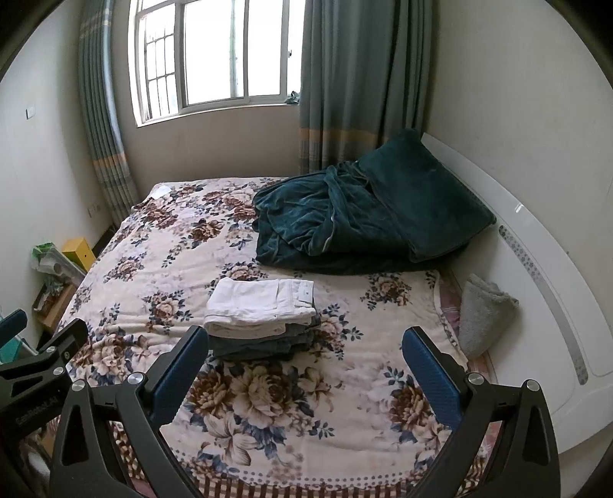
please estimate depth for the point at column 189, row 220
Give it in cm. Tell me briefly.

Roughly 125.7 cm from the viewpoint.

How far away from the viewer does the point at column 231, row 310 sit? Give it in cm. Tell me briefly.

Approximately 67.6 cm.

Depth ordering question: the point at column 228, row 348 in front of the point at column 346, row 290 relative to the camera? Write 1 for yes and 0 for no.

1

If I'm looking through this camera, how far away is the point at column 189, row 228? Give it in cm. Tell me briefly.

120.1 cm, roughly.

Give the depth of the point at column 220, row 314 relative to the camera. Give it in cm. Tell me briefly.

That's 65.2 cm.

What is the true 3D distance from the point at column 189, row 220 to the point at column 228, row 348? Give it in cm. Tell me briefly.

Roughly 87.3 cm in a straight line.

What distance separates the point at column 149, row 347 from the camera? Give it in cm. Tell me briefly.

70.5 cm, roughly.

